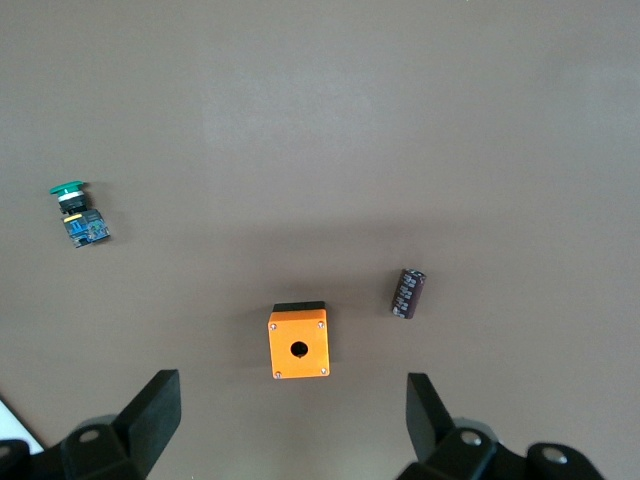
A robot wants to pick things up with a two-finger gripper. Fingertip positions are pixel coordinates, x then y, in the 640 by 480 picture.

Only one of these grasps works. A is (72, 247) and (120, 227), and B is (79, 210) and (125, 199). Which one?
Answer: A

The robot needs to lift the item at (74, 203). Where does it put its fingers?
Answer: [[61, 217], [107, 207]]

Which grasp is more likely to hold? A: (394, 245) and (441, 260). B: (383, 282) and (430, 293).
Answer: B

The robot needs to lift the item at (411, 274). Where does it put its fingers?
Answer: [[393, 317], [422, 265]]

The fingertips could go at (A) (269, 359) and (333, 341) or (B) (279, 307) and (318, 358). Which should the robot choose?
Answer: A

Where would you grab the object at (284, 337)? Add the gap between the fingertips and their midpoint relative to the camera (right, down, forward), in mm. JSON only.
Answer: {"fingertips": [[266, 340], [334, 336]], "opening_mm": 90, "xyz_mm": [-29, 129, 516]}

